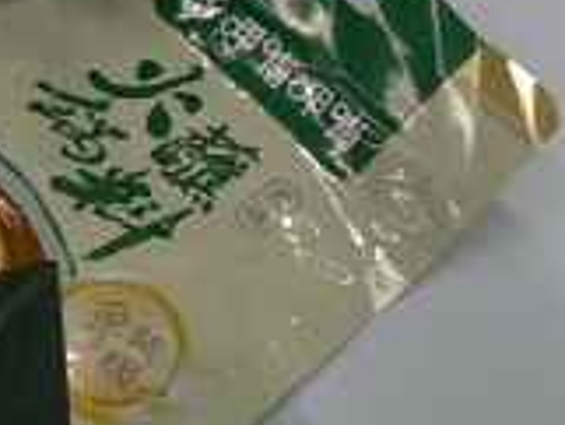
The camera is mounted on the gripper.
point-to-point distance the spot at (443, 166)–the pouch near (64, 187):
8.5 cm
the spot at (184, 26)–the spot at (296, 187) distance:
5.4 cm
depth of the spot at (240, 40):
19.5 cm
real distance the spot at (507, 342) to the spot at (240, 40):
9.8 cm
the pouch near (64, 187) or the spot at (296, 187) in front:
the pouch near (64, 187)
